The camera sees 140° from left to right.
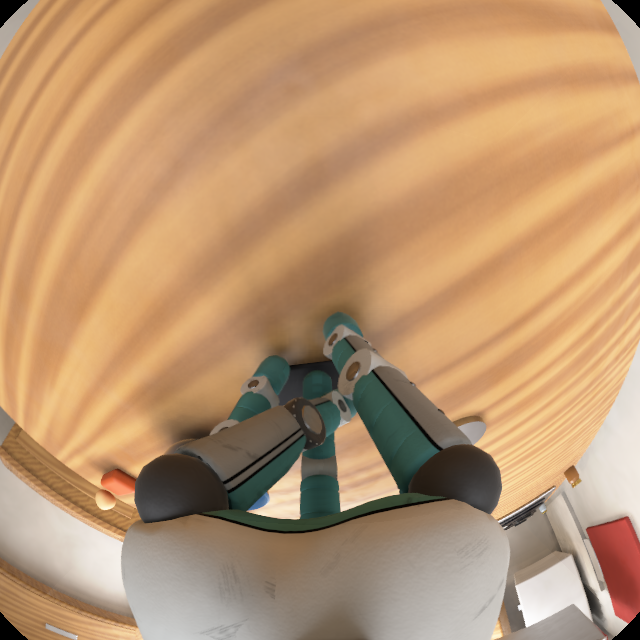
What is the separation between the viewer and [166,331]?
0.490 ft

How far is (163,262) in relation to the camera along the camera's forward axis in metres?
0.126

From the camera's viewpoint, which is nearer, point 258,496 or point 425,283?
point 258,496

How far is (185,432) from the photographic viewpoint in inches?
8.12

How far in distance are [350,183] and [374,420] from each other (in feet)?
0.344

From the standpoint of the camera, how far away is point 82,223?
0.347 ft

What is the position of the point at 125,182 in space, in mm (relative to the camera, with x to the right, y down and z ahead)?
(-105, -74, 100)

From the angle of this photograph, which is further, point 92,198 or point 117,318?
point 117,318

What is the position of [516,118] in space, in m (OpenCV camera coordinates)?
(0.116, -0.119, 0.089)

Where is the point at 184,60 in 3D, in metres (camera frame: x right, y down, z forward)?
(-0.067, -0.128, 0.070)

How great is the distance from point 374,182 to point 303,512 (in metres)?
0.160

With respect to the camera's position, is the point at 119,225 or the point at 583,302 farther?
the point at 583,302

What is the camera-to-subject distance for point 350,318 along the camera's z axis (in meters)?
0.133

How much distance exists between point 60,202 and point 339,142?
0.176m

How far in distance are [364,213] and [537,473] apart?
2.652 ft

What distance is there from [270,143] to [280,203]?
3.1 centimetres

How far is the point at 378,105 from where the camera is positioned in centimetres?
9.3

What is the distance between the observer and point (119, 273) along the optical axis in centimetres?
12.6

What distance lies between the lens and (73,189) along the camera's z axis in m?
0.093

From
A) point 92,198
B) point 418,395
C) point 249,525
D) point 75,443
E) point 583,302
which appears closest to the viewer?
point 249,525

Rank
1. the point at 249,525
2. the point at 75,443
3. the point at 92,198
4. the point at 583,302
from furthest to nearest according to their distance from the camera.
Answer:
the point at 75,443, the point at 583,302, the point at 92,198, the point at 249,525

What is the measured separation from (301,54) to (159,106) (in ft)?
0.243

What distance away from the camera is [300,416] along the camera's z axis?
0.078 meters
